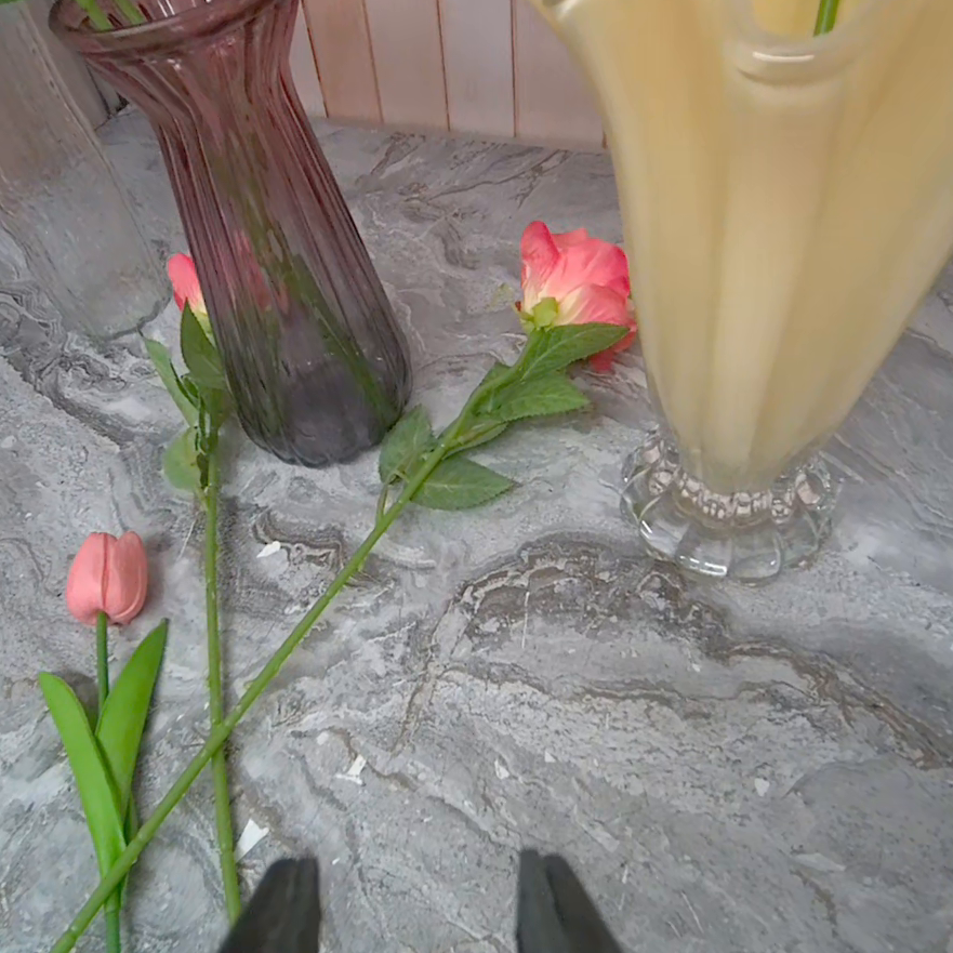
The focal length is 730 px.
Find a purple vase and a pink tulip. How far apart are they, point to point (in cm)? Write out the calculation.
Purple vase: at (295, 301), depth ~ 33.6 cm
Pink tulip: at (108, 576), depth ~ 35.4 cm
Gap in the image plane ~ 15.3 cm
Depth gap = 35.4 - 33.6 = 1.8 cm
Total distance = sqrt(gap in the image plane**2 + depth gap**2) = sqrt(15.3**2 + 1.8**2) = 15.4 cm
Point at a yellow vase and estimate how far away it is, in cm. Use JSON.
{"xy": [815, 160], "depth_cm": 16.3}
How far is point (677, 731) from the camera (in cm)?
28.5
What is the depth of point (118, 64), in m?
0.262
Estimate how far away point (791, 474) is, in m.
0.303
